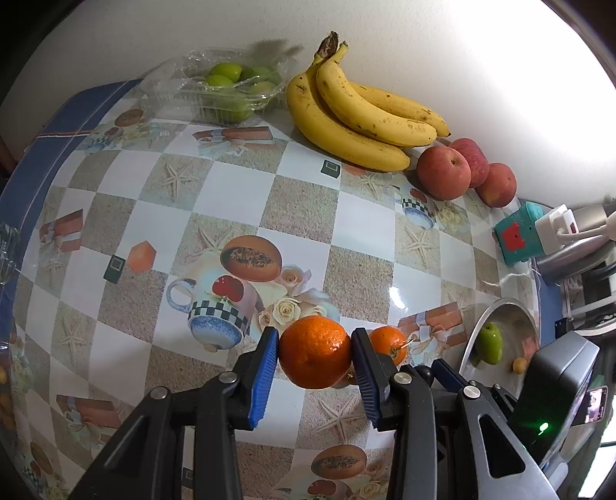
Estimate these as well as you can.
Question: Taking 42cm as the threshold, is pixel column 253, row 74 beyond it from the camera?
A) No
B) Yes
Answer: A) No

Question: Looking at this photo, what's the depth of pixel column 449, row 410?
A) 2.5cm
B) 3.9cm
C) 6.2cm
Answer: C) 6.2cm

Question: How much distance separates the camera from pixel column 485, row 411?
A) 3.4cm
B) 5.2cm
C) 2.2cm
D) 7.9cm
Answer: B) 5.2cm

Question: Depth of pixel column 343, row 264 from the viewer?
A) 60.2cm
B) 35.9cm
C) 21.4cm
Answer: C) 21.4cm

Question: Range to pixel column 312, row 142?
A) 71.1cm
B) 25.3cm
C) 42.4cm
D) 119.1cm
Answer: B) 25.3cm

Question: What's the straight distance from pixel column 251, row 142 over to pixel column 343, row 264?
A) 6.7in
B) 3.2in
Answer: A) 6.7in

